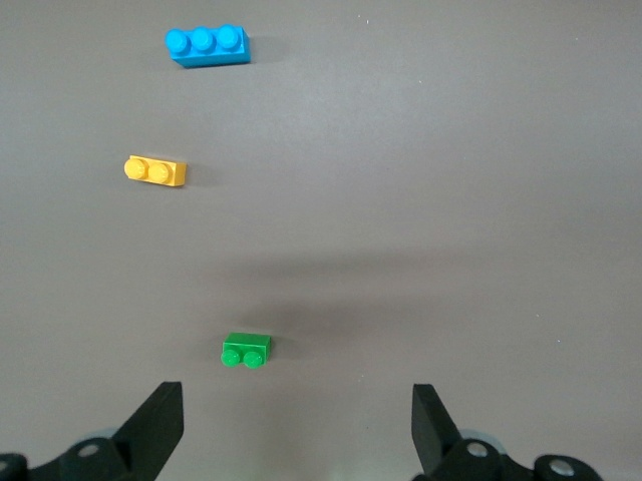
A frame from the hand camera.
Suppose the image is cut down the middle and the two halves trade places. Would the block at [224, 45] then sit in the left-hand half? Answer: no
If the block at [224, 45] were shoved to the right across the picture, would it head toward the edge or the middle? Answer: the middle
